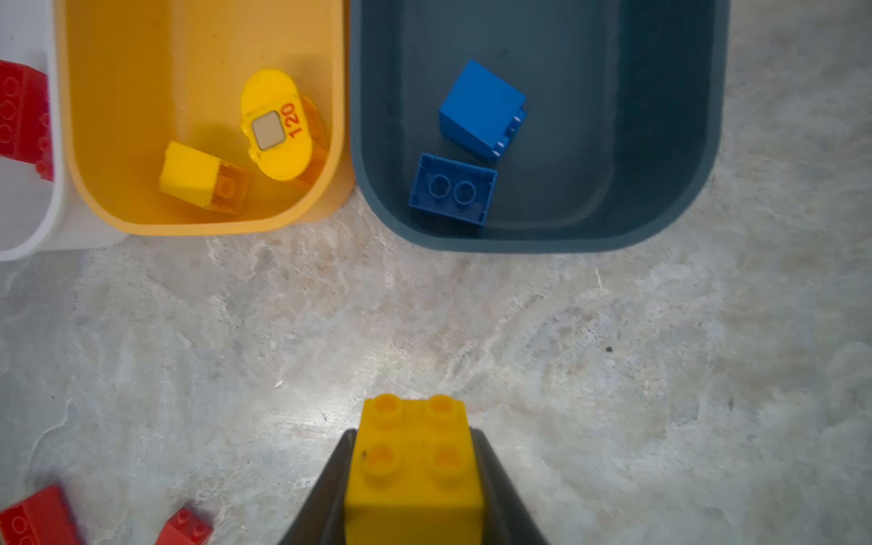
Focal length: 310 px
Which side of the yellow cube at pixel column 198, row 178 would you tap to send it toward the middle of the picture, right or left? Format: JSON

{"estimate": "left"}

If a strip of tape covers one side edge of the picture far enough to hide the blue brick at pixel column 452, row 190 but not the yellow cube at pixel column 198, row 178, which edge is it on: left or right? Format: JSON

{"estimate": "right"}

